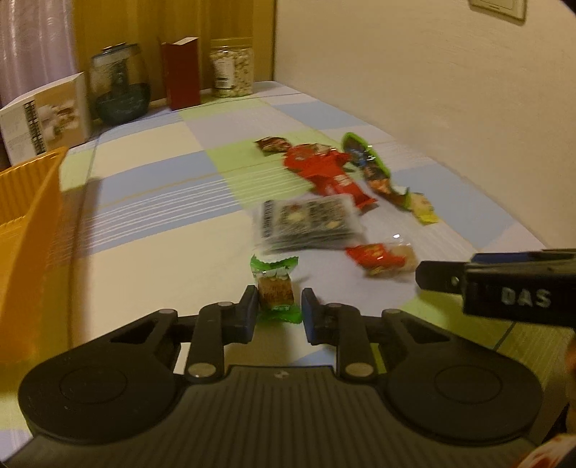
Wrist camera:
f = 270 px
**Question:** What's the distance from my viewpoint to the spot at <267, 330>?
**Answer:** The spot at <267, 330> sits 0.156 metres from the camera.

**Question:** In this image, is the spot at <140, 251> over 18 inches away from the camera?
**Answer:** no

